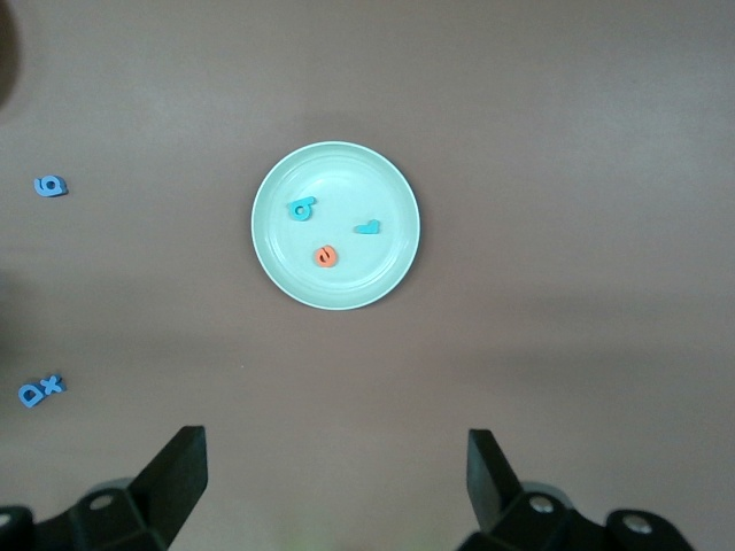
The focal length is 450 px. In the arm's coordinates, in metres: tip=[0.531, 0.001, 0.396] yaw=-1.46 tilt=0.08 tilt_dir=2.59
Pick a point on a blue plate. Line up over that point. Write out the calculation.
Blue plate: at (361, 215)
Going straight down, the gripper lands at: (373, 269)
Error right in the picture ~ -0.015 m
Error up in the picture ~ 0.066 m
Picture right, in the arm's axes = (cos(yaw), sin(yaw)) = (cos(-1.46), sin(-1.46)) = (0.111, -0.994)
Picture up, in the arm's axes = (-sin(yaw), cos(yaw)) = (0.994, 0.111)
Move = error right * picture right + error up * picture up = -0.015 * (0.111, -0.994) + 0.066 * (0.994, 0.111) = (0.064, 0.022) m
New position = tip + move = (0.531, 0.001) + (0.064, 0.022) = (0.595, 0.023) m
Distance to move = sqrt(0.064**2 + 0.022**2) = 0.068 m
Lined up to begin with (within 0.02 m)? 0.068 >= 0.02, so no
